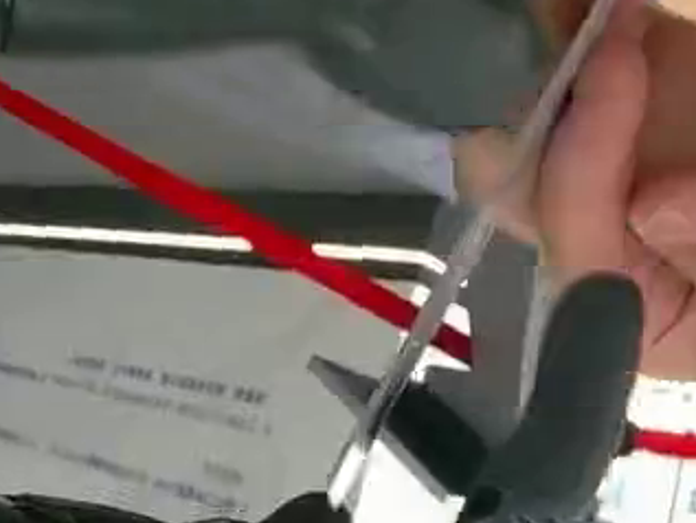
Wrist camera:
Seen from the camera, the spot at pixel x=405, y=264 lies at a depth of 11 feet.
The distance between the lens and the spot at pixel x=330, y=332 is 11 feet.
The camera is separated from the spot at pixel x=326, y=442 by 11 feet.
